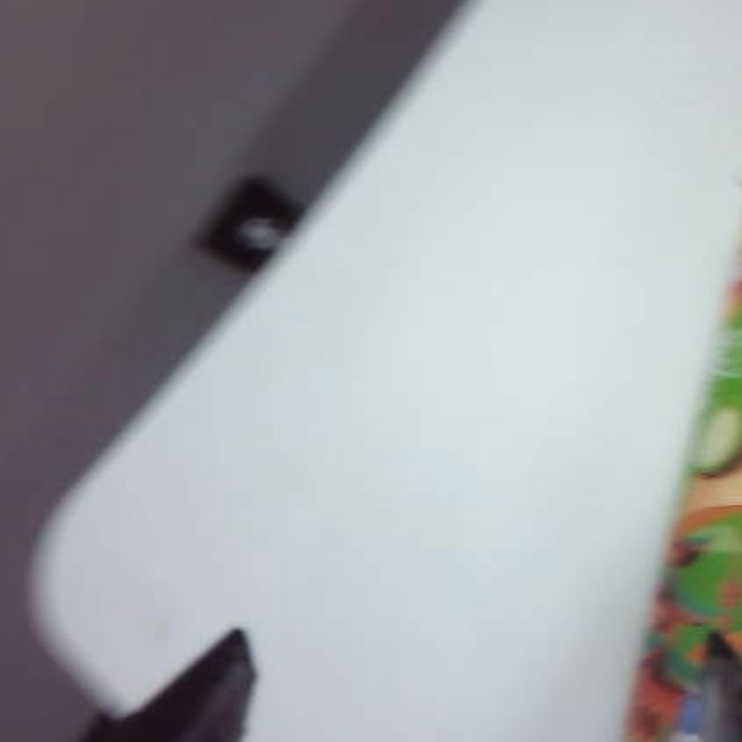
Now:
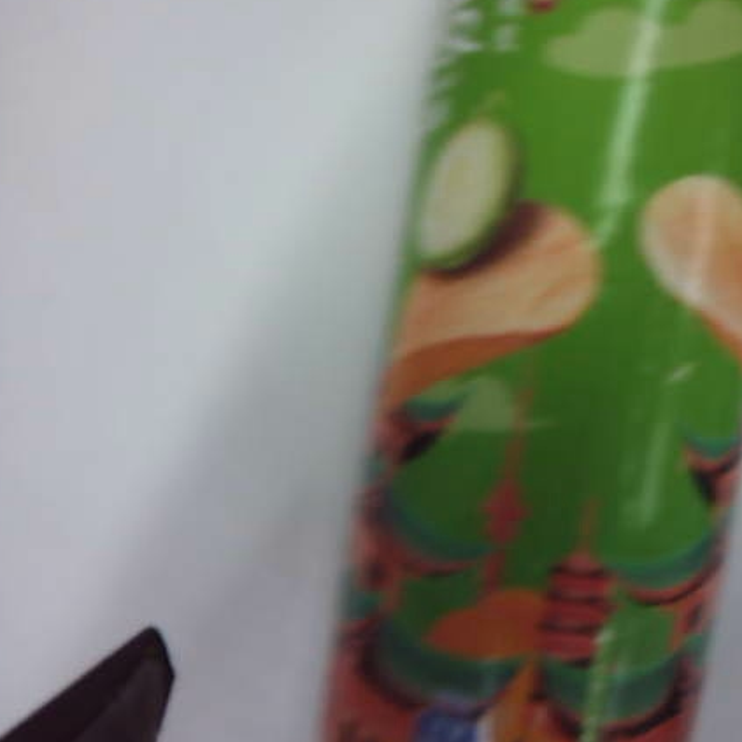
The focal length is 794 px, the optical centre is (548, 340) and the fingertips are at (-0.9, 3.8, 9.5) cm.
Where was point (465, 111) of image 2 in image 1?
[720, 402]
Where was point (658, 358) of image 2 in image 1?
out of view
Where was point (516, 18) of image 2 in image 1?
out of view
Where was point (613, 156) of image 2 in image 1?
out of view
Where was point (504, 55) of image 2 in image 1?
[741, 378]
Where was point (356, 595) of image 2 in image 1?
[652, 637]
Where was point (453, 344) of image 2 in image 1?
[710, 509]
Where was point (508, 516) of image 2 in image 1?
[733, 596]
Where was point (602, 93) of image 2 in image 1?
out of view
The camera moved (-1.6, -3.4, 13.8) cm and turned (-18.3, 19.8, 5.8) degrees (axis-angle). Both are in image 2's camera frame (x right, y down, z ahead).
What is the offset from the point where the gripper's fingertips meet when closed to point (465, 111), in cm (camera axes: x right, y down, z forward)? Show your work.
Same point in image 1: (720, 402)
Lens distortion: too large to triangulate
Depth ≈ 13.0 cm
Right of the camera = (x - centre x) · depth / focal length = (465 - 548) · 13.0 / 794 = -1.4 cm
Down from the camera = (y - centre y) · depth / focal length = (111 - 340) · 13.0 / 794 = -3.7 cm
From the fingertips = (right, down, depth) - fingertips = (-1.4, -3.7, 13.0) - (-0.9, 3.8, 9.5) = (-0.5, -7.5, 3.5) cm
Would the fingertips close on that exact spot? no
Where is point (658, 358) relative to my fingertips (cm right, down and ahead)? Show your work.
Same point in image 1: out of view, so can't triangulate
Depth ≈ 12.2 cm
Right of the camera = (x - centre x) · depth / focal length = (658 - 548) · 12.2 / 794 = 1.7 cm
Down from the camera = (y - centre y) · depth / focal length = (358 - 340) · 12.2 / 794 = 0.3 cm
From the fingertips = (right, down, depth) - fingertips = (1.7, 0.3, 12.2) - (-0.9, 3.8, 9.5) = (2.6, -3.5, 2.7) cm
Would the fingertips close on that exact spot? no
